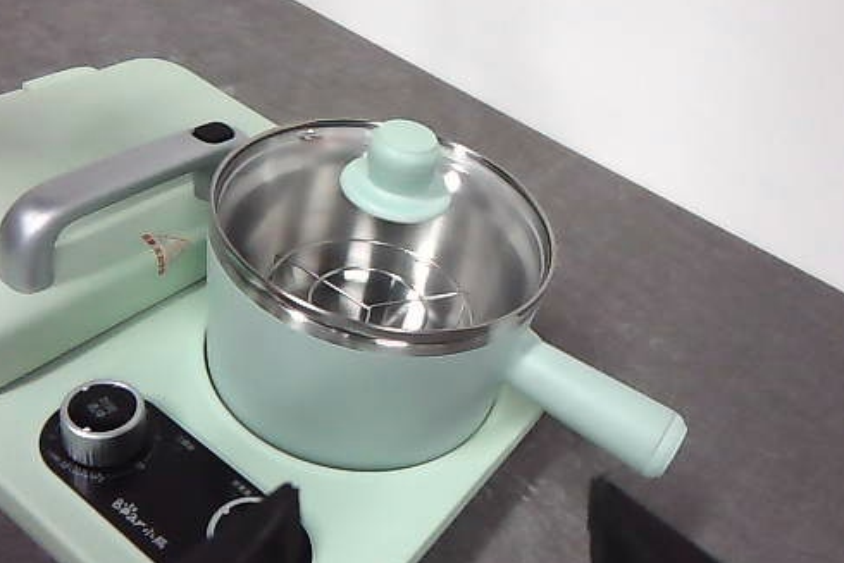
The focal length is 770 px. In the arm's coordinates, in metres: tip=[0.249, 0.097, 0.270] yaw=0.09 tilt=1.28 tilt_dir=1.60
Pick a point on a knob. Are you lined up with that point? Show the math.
Knob: pixel (105, 427)
Going straight down, the gripper lands: below the image
Gap right in the image ≈ -0.110 m
Gap up in the image ≈ 0.148 m
Image right, in the arm's axes = (cos(yaw), sin(yaw)) = (cos(0.09), sin(0.09)) = (0.996, 0.090)
Image up, in the arm's axes = (-sin(yaw), cos(yaw)) = (-0.090, 0.996)
Move = gap right × image right + gap up × image up = -0.110 × (0.996, 0.090) + 0.148 × (-0.090, 0.996) = (-0.123, 0.138) m
Goal = tip + move = (0.249, 0.097) + (-0.123, 0.138) = (0.126, 0.235) m
Distance to move = √((-0.123)² + 0.138²) = 0.185 m
Lined up (within 0.02 m)? 0.185 ≥ 0.02, so no
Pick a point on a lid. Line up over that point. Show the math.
Lid: pixel (378, 236)
Going straight down, the gripper lands: below the image
Gap right in the image ≈ -0.010 m
Gap up in the image ≈ 0.274 m
Image right, in the arm's axes = (cos(yaw), sin(yaw)) = (cos(0.09), sin(0.09)) = (0.996, 0.090)
Image up, in the arm's axes = (-sin(yaw), cos(yaw)) = (-0.090, 0.996)
Move = gap right × image right + gap up × image up = -0.010 × (0.996, 0.090) + 0.274 × (-0.090, 0.996) = (-0.035, 0.272) m
Goal = tip + move = (0.249, 0.097) + (-0.035, 0.272) = (0.214, 0.369) m
Distance to move = √((-0.035)² + 0.272²) = 0.274 m
Lined up to begin with (within 0.02 m)? 0.274 ≥ 0.02, so no
